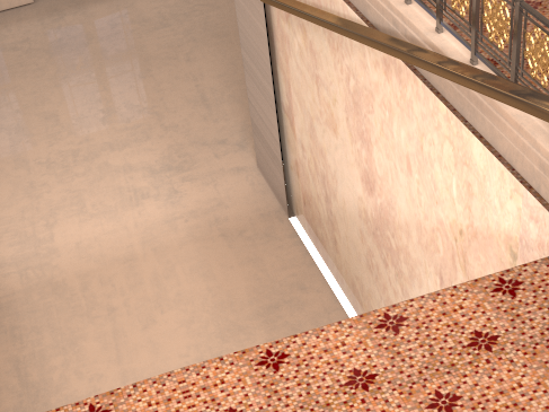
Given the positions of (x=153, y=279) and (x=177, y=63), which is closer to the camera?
(x=153, y=279)

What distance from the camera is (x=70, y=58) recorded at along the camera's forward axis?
13.9 m

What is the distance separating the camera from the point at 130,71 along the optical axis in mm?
13391

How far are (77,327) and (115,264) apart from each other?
962 millimetres

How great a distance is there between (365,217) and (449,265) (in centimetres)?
159

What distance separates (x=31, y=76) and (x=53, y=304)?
493 cm

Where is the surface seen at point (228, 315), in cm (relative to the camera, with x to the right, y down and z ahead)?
(-43, 101, 921)

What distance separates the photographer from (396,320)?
4.50 metres

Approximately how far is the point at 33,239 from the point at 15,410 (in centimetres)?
253

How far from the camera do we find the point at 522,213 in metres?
5.31

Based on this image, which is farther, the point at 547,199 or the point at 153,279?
the point at 153,279

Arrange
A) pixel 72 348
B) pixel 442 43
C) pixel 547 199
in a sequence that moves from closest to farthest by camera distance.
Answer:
pixel 547 199 < pixel 442 43 < pixel 72 348

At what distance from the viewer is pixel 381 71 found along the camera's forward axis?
6833mm

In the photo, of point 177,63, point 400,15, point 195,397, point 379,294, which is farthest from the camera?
point 177,63

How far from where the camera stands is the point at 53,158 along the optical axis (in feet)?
38.9

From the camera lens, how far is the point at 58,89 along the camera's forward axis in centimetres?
1323

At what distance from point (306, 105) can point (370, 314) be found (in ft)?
14.8

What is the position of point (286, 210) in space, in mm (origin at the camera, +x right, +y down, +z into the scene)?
(124, 55, 10327)

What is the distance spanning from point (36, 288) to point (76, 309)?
1.99 ft

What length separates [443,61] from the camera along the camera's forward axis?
541cm

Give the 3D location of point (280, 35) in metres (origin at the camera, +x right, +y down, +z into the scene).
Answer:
(0.04, -1.46, 9.09)

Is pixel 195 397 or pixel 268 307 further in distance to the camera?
pixel 268 307

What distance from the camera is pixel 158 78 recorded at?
13.1 m
